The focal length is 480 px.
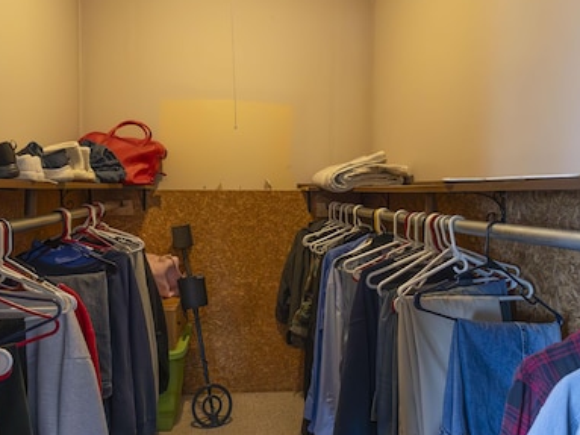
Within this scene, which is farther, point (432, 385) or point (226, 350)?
point (226, 350)

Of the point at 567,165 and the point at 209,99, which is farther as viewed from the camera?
the point at 209,99

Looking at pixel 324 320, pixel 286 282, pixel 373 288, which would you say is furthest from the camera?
pixel 286 282

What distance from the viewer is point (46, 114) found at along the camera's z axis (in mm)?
2146

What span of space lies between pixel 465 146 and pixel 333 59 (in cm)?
132

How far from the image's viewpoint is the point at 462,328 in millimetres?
1026

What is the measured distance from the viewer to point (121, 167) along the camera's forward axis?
7.17 ft

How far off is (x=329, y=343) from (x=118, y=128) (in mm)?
1675

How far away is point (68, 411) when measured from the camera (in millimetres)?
1027

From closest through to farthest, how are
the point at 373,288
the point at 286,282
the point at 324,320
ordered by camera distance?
1. the point at 373,288
2. the point at 324,320
3. the point at 286,282

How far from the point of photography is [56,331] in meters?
1.01

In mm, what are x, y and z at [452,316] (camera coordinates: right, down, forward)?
(375, 230, 1153)

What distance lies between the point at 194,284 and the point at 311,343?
731 millimetres

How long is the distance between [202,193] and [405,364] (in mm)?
1781

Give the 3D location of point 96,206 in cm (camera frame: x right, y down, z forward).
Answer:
(-84, -5, 201)

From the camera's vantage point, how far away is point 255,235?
275cm

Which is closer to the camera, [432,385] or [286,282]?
[432,385]

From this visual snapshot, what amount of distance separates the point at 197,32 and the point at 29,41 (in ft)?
3.36

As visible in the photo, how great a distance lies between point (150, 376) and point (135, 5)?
2103 mm

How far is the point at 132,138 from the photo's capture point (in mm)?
2563

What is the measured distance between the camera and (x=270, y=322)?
9.17 feet

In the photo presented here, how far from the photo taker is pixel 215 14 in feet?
8.94

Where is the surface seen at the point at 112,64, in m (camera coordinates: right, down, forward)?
(-1.02, -0.88, 2.66)
